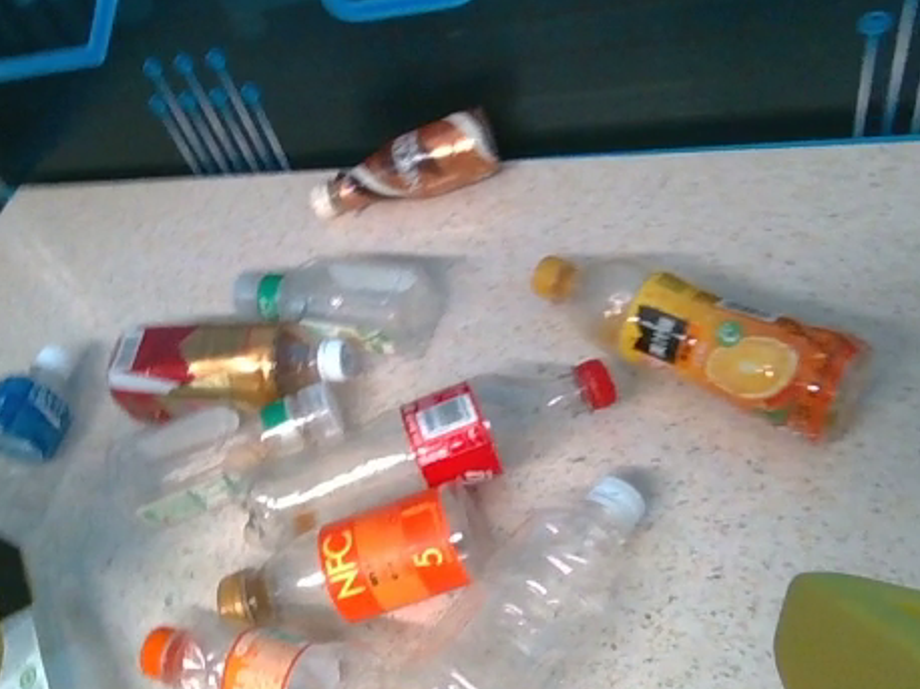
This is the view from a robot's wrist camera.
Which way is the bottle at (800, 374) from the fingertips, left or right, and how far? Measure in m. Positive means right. +0.224
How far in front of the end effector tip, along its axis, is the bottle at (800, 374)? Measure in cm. 29.1
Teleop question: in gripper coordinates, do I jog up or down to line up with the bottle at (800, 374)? down
